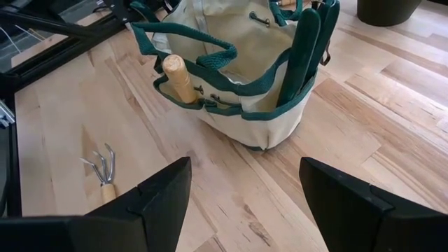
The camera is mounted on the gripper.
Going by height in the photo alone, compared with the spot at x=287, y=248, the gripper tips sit higher.
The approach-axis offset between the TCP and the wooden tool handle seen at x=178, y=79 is 10.0 centimeters.
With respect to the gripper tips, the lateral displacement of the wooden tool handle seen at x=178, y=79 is 5.4 centimeters left.
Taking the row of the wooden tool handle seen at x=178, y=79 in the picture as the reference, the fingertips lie below it.
